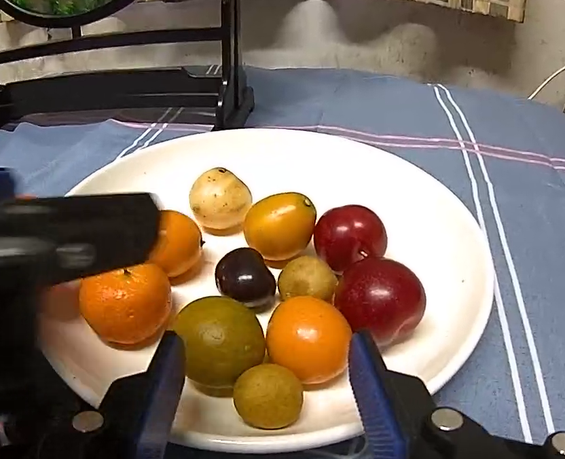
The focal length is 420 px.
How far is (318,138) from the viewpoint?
0.31m

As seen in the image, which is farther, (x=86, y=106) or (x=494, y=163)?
(x=86, y=106)

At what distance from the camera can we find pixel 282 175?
303mm

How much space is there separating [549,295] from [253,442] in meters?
0.19

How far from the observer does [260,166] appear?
1.009 ft

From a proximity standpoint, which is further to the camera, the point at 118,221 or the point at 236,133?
the point at 236,133

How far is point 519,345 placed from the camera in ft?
0.60

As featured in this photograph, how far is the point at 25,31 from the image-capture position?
1028 mm

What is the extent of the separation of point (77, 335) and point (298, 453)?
0.11 m

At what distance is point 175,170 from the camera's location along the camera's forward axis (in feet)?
0.98

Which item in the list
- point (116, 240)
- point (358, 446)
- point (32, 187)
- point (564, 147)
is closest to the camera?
point (116, 240)

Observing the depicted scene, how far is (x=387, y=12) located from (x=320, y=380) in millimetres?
936

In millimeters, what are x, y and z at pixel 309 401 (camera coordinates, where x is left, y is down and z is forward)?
(-12, 72, 164)

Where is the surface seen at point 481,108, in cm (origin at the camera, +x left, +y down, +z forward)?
(-22.6, -13.7, 42.2)

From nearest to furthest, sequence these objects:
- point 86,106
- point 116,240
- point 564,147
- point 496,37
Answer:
point 116,240 < point 564,147 < point 86,106 < point 496,37

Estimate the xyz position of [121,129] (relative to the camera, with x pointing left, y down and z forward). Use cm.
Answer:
(16.9, -10.6, 40.9)

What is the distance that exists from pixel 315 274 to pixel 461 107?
327 mm

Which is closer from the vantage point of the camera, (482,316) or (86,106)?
(482,316)

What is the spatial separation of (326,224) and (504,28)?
2.969 feet

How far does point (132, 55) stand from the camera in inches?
40.80

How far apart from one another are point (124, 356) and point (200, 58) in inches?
38.89

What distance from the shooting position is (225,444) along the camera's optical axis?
0.401ft

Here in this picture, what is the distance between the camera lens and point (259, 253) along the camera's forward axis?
22.5 centimetres
